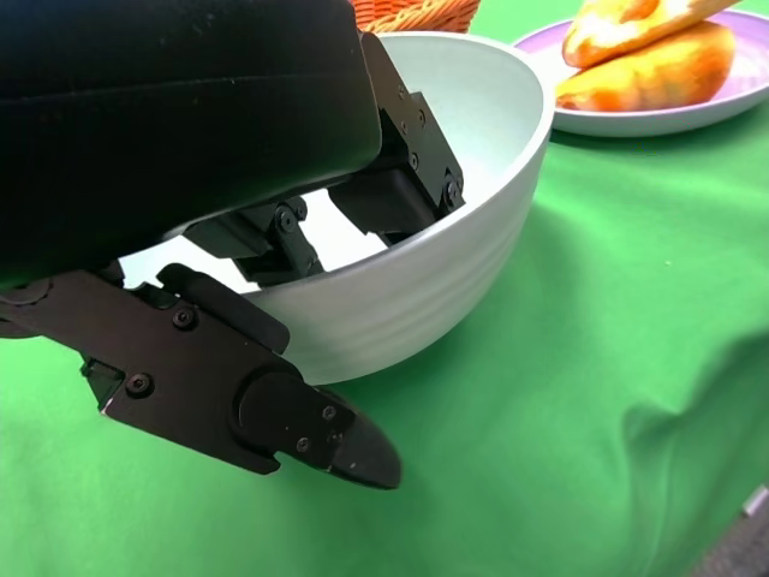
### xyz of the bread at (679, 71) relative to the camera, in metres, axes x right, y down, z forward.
(0.165, -0.126, 0.270)

